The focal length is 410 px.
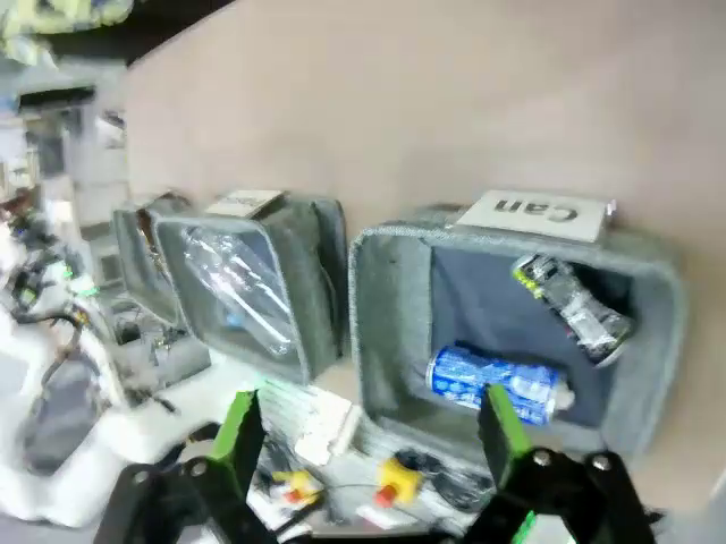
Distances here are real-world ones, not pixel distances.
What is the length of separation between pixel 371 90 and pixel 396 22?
0.267 ft

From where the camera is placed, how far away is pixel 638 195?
0.276 metres

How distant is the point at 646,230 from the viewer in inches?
10.98

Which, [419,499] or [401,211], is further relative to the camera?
[419,499]

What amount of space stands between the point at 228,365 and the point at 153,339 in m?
1.646

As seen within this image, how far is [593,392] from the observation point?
0.337m

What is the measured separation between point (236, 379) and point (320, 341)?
60.9 cm

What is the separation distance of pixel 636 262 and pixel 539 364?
169 millimetres

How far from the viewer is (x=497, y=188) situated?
0.358 meters

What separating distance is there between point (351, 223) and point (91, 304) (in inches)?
84.41

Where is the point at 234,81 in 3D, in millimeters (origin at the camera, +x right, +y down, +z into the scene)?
(-195, -304, 546)

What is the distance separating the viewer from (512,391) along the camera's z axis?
13.68 inches

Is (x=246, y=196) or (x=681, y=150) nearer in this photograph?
(x=681, y=150)

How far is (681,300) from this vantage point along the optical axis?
212mm

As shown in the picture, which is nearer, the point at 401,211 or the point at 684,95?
the point at 684,95

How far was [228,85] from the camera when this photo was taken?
557 millimetres

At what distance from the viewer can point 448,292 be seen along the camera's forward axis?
412 millimetres

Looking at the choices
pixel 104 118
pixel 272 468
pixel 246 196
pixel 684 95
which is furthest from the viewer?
pixel 104 118

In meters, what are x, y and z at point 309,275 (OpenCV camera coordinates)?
(-0.060, -0.006, 0.451)

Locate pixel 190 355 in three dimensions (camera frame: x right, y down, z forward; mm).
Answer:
(-1105, 471, 2421)

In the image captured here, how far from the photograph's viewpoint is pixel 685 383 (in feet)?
0.913

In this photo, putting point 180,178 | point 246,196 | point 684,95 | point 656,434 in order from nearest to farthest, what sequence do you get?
point 684,95 → point 656,434 → point 246,196 → point 180,178

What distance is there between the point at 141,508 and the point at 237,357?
1.798 feet
